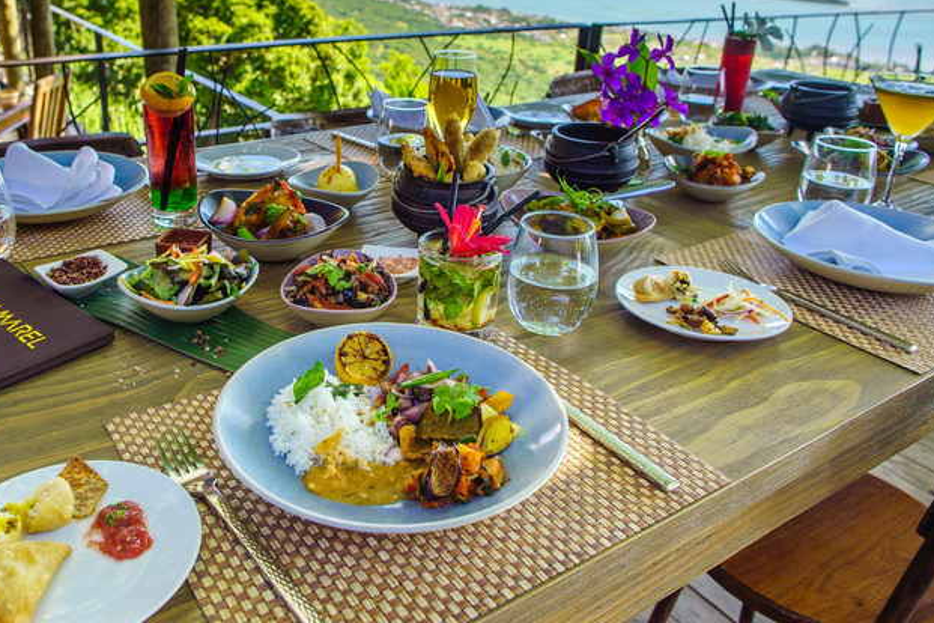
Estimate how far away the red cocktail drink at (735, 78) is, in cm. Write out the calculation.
Edges: (741, 35), (726, 112)
Real span ≈ 24.6 cm
Span in pixels = √((741 − 726)² + (112 − 35)²) = 78 px
Focal length ≈ 720 px
Distance = focal length × real span / span in pixels = 720 × 24.6 / 78 = 227.1 cm
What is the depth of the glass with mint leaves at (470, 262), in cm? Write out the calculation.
Edges: (464, 204), (464, 334)
Real span ≈ 17.2 cm
Span in pixels = 334 − 204 = 130 px
Distance = focal length × real span / span in pixels = 720 × 17.2 / 130 = 95.3 cm
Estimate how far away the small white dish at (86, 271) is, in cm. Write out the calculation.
Edges: (46, 285), (126, 263)
Real span ≈ 13.7 cm
Span in pixels = √((126 − 46)² + (285 − 263)²) = 83 px
Distance = focal length × real span / span in pixels = 720 × 13.7 / 83 = 118.8 cm
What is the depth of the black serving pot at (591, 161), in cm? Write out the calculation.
Edges: (544, 157), (639, 157)
Real span ≈ 19.8 cm
Span in pixels = 639 − 544 = 95 px
Distance = focal length × real span / span in pixels = 720 × 19.8 / 95 = 150.1 cm
